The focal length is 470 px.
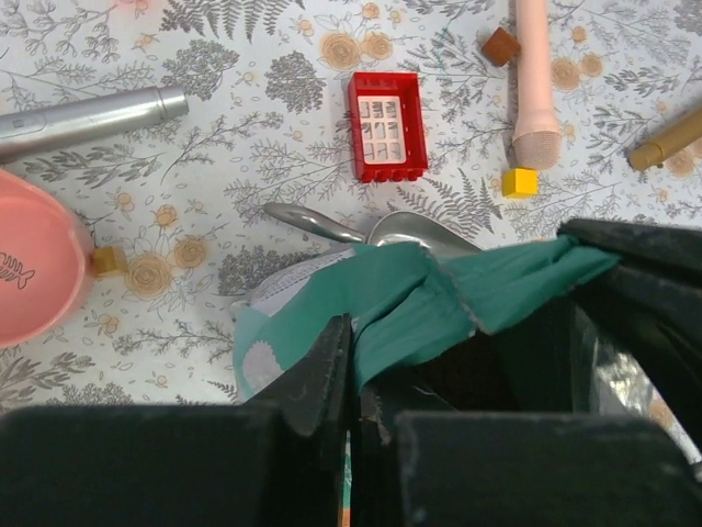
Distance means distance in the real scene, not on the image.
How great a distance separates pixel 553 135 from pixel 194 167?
354 mm

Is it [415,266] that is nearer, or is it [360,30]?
[415,266]

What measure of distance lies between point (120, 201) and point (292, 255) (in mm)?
160

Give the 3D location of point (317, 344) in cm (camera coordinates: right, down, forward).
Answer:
(-0.8, 2.0, 11.9)

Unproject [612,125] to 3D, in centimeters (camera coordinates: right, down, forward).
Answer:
(30.7, -16.1, 54.5)

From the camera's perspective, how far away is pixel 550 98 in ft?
1.59

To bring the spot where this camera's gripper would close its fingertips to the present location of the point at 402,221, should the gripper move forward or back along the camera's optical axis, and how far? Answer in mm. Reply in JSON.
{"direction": "forward", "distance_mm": 301}

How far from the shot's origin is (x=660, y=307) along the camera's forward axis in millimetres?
78

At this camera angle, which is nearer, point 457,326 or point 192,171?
point 457,326

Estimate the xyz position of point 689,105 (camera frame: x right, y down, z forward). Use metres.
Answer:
(0.419, -0.195, 0.572)

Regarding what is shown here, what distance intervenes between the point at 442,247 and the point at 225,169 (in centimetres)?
22.4

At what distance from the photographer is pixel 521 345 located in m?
0.13

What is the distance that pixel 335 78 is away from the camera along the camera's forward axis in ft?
1.56

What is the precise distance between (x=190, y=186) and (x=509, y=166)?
0.33 m

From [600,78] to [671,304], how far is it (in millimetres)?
574

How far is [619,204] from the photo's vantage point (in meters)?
0.54

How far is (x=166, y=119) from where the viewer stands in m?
0.42

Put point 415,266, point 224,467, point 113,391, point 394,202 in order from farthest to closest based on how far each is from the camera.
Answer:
point 394,202 → point 113,391 → point 415,266 → point 224,467

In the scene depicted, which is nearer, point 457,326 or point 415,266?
point 457,326

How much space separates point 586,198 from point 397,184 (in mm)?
224

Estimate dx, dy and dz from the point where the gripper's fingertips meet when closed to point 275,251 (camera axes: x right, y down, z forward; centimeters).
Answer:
(-7.2, -3.1, 29.9)

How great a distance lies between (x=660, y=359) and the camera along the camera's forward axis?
9.4 cm

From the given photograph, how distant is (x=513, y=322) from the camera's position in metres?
0.09

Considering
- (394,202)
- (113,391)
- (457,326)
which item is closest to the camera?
(457,326)

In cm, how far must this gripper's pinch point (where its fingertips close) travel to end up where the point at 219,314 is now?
30.8

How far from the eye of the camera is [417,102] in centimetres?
45.8

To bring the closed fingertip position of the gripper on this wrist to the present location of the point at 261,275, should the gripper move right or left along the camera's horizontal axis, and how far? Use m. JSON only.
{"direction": "left", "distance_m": 0.084}
